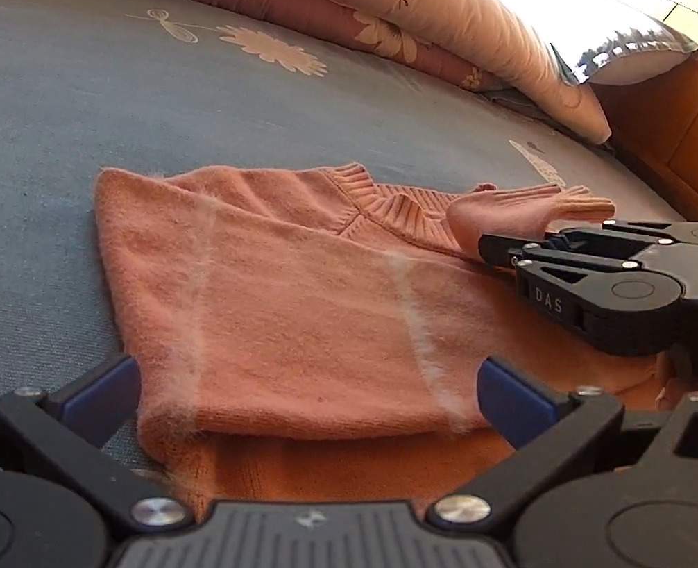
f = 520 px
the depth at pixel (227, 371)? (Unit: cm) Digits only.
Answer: 18.1
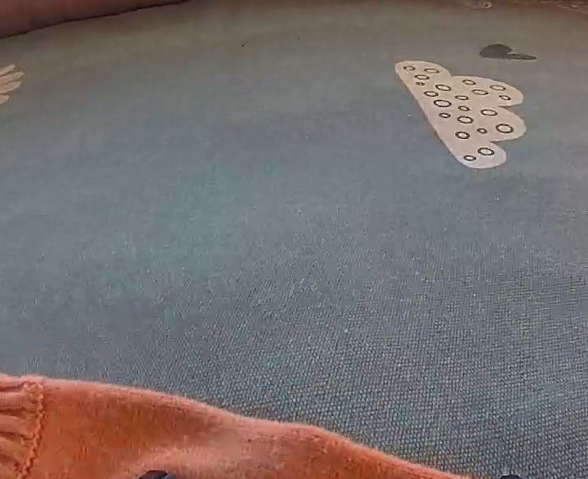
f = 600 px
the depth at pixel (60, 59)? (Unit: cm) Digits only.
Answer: 46.8
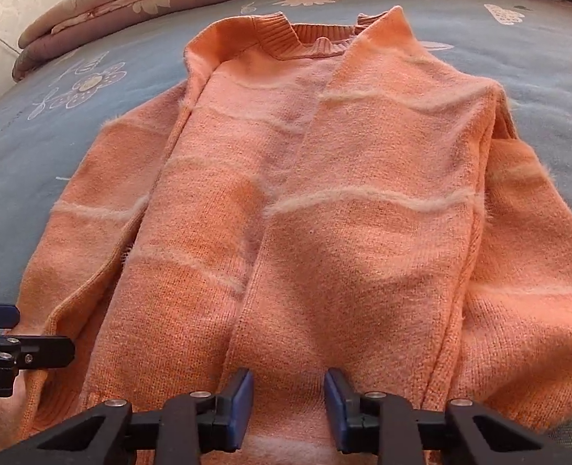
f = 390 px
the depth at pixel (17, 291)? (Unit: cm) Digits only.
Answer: 28.4
